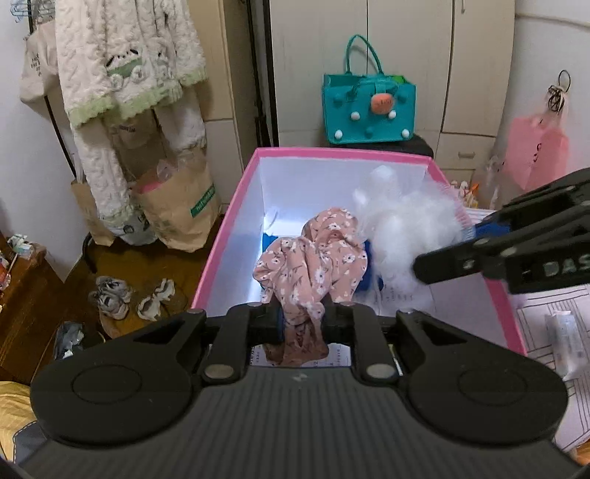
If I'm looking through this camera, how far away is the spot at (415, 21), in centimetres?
Around 70.9 cm.
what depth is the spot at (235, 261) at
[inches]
Around 8.9 in.
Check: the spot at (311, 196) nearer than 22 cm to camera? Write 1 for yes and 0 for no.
0
